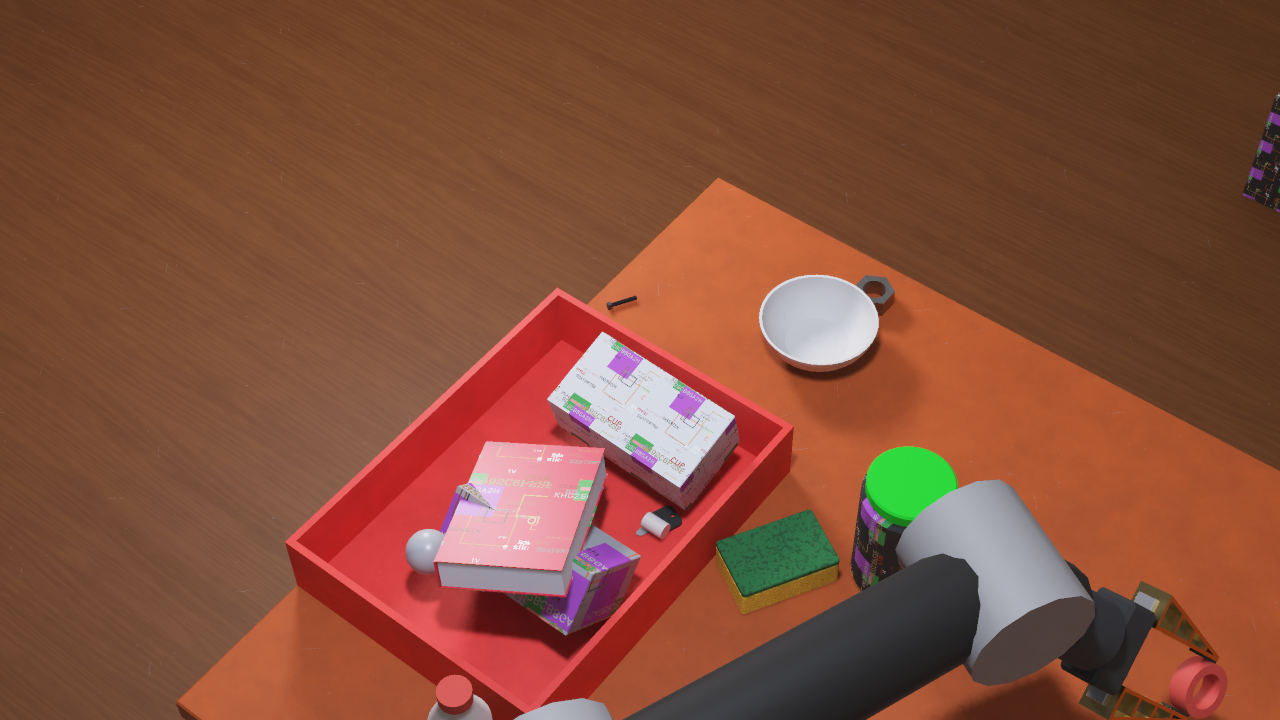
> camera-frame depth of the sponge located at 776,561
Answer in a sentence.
I'd estimate 1.74 meters.
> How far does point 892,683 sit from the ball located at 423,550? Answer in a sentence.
It's about 0.54 meters.
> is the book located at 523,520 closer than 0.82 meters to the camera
No
